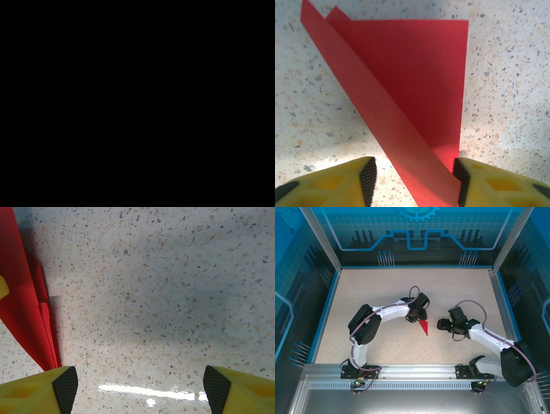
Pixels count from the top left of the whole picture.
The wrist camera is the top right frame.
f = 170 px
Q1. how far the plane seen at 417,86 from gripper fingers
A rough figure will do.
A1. Approx. 0.05m.

